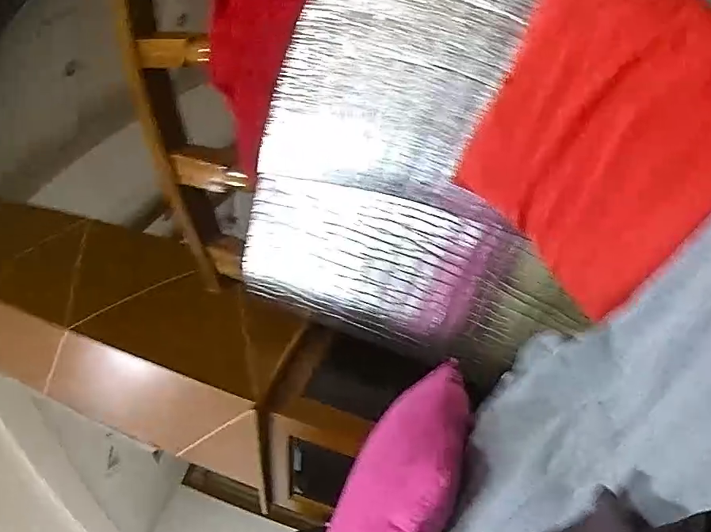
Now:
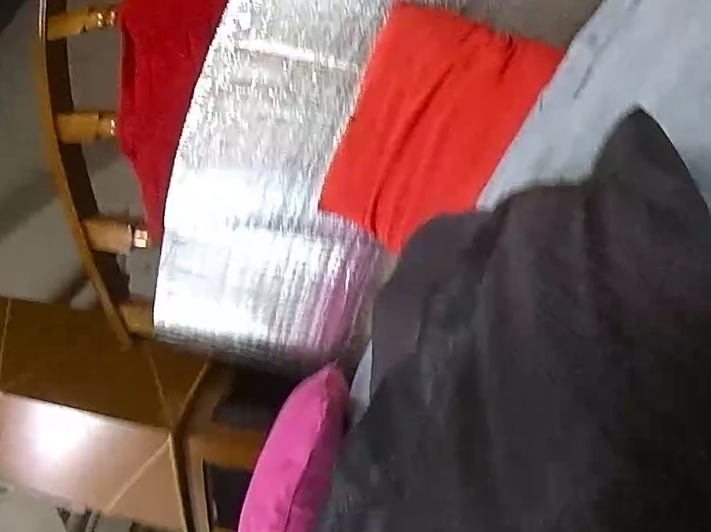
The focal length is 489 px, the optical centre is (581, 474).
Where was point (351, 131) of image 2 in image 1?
[505, 93]
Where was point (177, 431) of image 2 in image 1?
[262, 403]
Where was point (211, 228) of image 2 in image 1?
[317, 181]
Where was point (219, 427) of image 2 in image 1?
[311, 404]
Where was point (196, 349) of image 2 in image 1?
[292, 307]
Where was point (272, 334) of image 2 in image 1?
[383, 306]
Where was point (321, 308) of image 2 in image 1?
[444, 290]
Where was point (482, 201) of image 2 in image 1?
[692, 265]
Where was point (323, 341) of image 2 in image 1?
[443, 325]
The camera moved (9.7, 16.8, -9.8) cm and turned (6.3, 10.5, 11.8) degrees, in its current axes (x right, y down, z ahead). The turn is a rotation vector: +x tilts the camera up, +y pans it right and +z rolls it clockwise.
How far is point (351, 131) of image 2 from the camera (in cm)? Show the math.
Match in image 1: (505, 93)
Lens distortion: too large to triangulate
Depth by eye ≈ 56.0 cm
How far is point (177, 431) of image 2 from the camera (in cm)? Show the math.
Match in image 1: (262, 403)
Lens distortion: too large to triangulate
Depth by eye ≈ 72.5 cm
